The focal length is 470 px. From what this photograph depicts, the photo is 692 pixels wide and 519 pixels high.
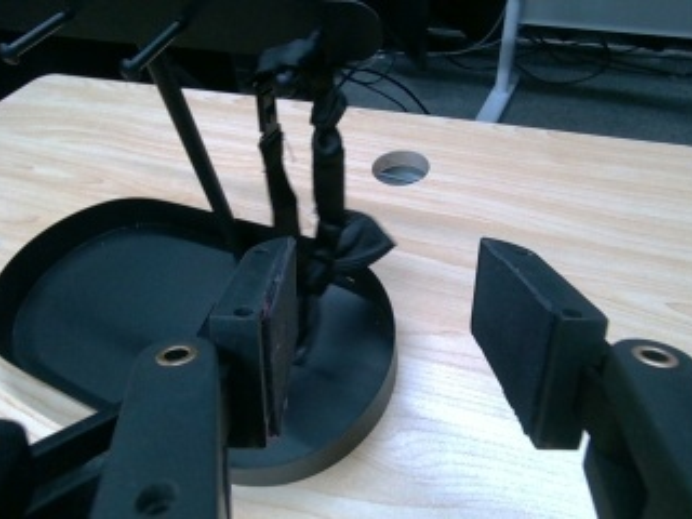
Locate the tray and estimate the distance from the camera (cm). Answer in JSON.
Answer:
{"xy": [104, 293], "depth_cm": 35.1}

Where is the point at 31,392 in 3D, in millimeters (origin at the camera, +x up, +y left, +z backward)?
(-86, 204, -303)

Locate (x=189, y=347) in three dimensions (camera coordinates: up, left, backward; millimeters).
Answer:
(-13, 23, -70)

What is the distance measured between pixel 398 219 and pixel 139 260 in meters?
0.206

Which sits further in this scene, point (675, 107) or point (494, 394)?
point (675, 107)

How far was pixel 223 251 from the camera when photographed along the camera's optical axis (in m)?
0.361

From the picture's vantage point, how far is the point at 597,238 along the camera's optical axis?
329 millimetres

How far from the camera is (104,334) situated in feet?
1.065

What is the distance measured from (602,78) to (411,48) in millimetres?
660

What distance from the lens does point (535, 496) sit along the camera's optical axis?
0.746 feet

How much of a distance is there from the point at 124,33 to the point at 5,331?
9.18 inches

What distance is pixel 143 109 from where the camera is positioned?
53.9 centimetres

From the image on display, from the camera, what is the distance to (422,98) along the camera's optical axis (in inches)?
65.33

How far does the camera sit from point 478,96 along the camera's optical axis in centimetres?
162.6

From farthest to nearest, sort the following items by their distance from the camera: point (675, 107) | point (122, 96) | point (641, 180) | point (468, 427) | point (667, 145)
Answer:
1. point (675, 107)
2. point (122, 96)
3. point (667, 145)
4. point (641, 180)
5. point (468, 427)

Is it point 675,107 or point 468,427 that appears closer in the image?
point 468,427

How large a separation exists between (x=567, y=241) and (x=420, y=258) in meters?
0.104

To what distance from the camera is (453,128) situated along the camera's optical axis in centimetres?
43.9
